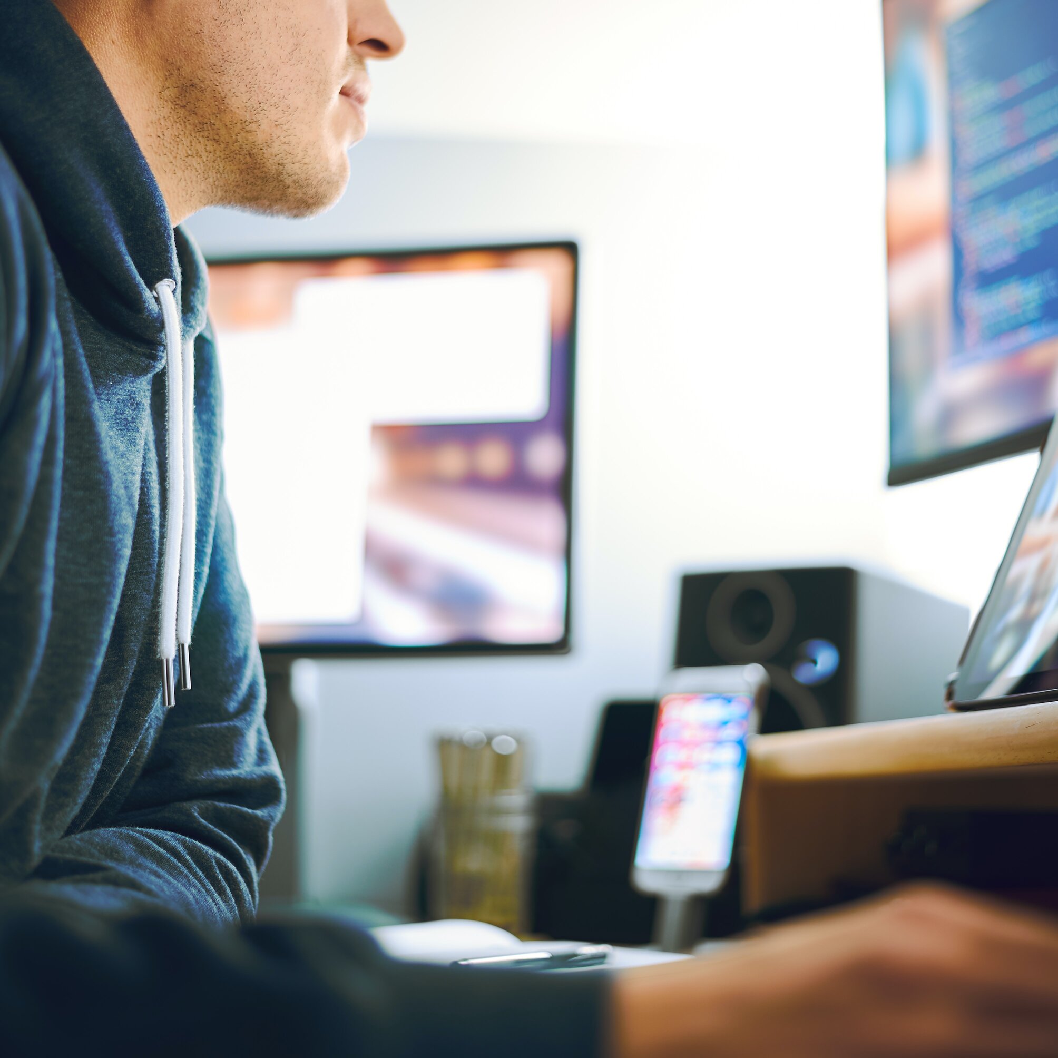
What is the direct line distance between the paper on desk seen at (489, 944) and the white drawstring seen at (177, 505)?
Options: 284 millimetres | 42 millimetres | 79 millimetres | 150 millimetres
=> 284 millimetres
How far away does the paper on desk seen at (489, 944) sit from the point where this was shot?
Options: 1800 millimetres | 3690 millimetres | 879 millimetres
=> 879 millimetres
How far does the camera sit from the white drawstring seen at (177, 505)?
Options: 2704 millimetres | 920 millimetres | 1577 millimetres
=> 920 millimetres
